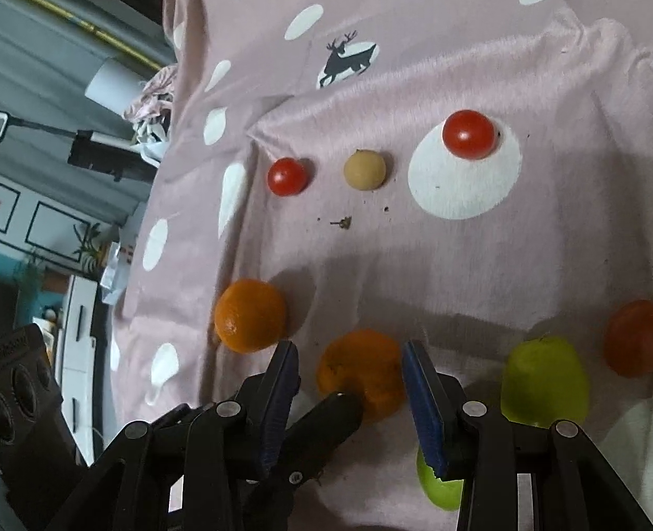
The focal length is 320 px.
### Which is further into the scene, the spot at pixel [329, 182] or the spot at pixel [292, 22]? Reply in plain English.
Between the spot at pixel [329, 182] and the spot at pixel [292, 22], the object deeper in the scene is the spot at pixel [292, 22].

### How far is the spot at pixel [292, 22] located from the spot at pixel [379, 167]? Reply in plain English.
Straight-line distance, the spot at pixel [292, 22] to the spot at pixel [379, 167]: 35.3cm.

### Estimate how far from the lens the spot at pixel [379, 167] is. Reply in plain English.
The range from the camera to the spot at pixel [379, 167] is 17.5cm.

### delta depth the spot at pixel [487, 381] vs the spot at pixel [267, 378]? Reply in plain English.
The spot at pixel [487, 381] is more remote from the camera than the spot at pixel [267, 378] by 2.3cm.

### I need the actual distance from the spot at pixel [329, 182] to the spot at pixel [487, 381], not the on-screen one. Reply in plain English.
The spot at pixel [329, 182] and the spot at pixel [487, 381] sit about 16.0cm from each other.

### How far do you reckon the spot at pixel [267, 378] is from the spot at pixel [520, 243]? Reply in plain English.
Straight-line distance, the spot at pixel [267, 378] to the spot at pixel [520, 243]: 11.9cm.

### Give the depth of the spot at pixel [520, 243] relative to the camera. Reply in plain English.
The range from the camera to the spot at pixel [520, 243] is 12.6cm.

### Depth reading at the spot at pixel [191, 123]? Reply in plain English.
The scene depth at the spot at pixel [191, 123] is 43.7cm.

